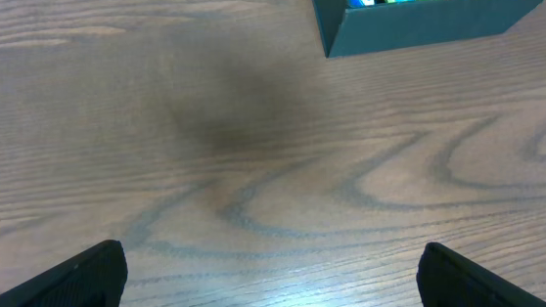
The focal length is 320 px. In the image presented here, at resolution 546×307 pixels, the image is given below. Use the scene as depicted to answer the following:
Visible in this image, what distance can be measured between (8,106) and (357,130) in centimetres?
35.1

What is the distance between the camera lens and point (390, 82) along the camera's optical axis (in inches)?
13.17

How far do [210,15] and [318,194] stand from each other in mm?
225

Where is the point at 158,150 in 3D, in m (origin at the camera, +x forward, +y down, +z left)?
(0.307, -0.003, 0.112)

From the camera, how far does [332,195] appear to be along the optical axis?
30.4 cm

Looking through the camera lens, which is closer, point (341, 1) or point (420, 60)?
point (341, 1)

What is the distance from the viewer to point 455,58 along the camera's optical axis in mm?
345

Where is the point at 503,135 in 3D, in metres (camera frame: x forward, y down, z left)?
(0.326, -0.019, -0.237)

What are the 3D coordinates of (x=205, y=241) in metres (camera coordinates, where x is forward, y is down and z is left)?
(0.289, 0.080, 0.061)

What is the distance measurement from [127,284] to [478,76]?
0.406 metres

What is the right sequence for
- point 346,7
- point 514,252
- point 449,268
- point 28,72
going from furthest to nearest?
point 28,72
point 514,252
point 346,7
point 449,268

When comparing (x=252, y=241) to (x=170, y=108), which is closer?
(x=252, y=241)

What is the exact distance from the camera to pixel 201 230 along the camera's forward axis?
29.1 centimetres

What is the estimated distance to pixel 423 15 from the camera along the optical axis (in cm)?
29.2

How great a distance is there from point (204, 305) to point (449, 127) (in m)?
0.292

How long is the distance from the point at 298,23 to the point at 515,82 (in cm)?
24.2

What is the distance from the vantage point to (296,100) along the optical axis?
32.5 cm

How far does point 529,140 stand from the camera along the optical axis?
1.069 ft

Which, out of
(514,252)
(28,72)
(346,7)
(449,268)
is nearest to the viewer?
(449,268)

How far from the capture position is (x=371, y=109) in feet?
1.070

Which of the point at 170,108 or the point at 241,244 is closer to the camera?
the point at 241,244

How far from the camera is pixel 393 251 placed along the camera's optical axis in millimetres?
294

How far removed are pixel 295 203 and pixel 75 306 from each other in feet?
0.771
